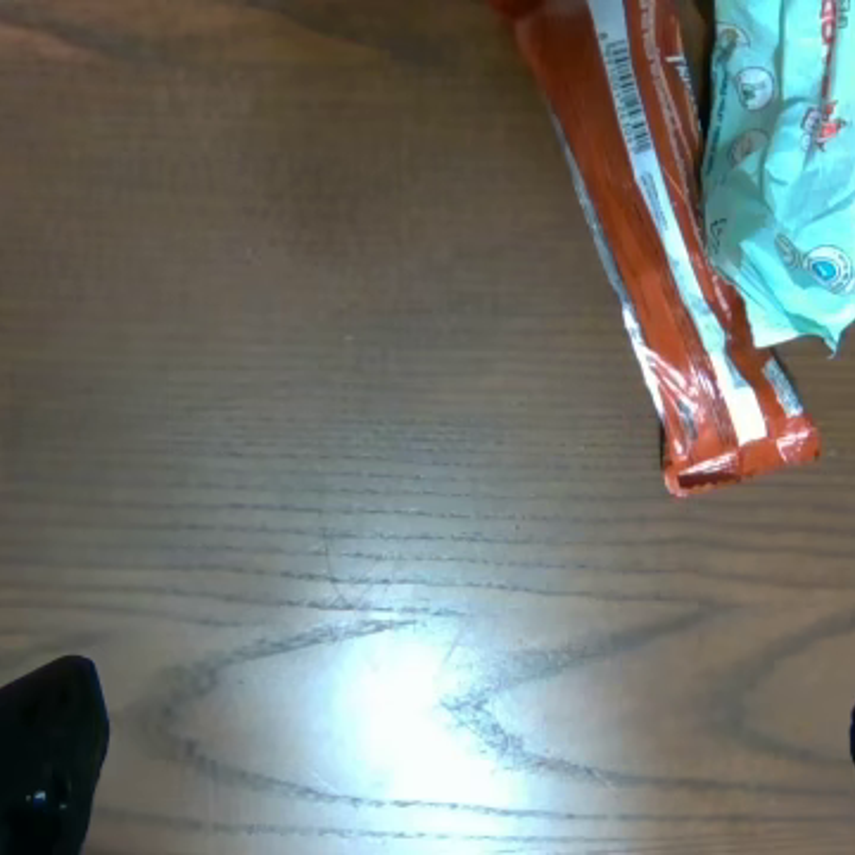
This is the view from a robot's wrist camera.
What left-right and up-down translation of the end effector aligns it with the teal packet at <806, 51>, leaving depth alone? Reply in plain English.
Slide 0.089 m to the right and 0.073 m up.

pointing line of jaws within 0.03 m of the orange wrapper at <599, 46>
No

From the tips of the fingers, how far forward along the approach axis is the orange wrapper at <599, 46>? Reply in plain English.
About 0.168 m.

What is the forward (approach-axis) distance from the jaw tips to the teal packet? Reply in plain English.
About 0.158 m.

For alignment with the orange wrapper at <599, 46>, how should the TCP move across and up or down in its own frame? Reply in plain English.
The in-plane displacement from the gripper axis to the orange wrapper at <599, 46> amounts to 0.035 m to the right and 0.074 m up.

